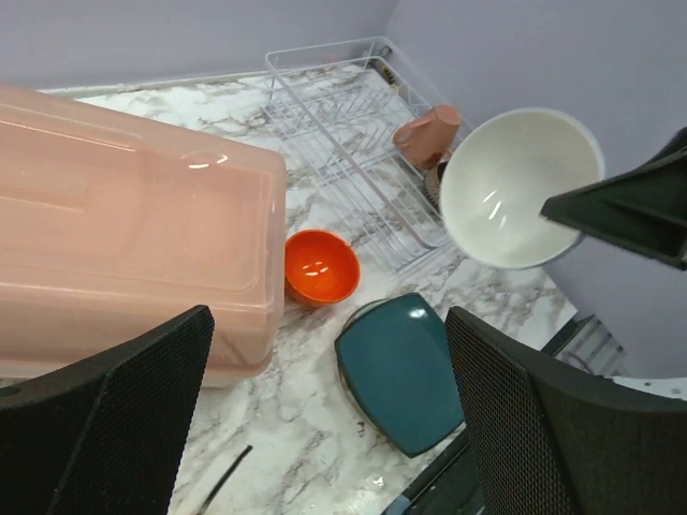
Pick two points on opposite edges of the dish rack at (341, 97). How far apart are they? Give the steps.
Physical size ≈ 47.4 cm
Edges: (313, 47), (447, 235)
Size in pixels = sqrt((447 - 313)^2 + (235 - 47)^2) = 231 px
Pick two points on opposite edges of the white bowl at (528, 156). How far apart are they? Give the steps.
Physical size ≈ 11.7 cm
Edges: (488, 264), (549, 110)
Size in pixels = sqrt((549 - 488)^2 + (264 - 110)^2) = 166 px
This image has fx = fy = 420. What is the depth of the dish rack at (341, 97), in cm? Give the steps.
Distance = focal length * physical size / size in pixels = 420 * 47.4 / 231 = 86.2 cm
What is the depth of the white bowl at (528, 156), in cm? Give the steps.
Distance = focal length * physical size / size in pixels = 420 * 11.7 / 166 = 29.6 cm
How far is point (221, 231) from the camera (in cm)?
35.5
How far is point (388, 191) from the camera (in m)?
0.772
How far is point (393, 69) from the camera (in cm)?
95.7
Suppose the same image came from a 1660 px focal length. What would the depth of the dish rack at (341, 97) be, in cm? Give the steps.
Distance = focal length * physical size / size in pixels = 1660 * 47.4 / 231 = 340.6 cm
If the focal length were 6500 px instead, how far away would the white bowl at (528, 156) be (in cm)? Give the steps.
Distance = focal length * physical size / size in pixels = 6500 * 11.7 / 166 = 458.1 cm
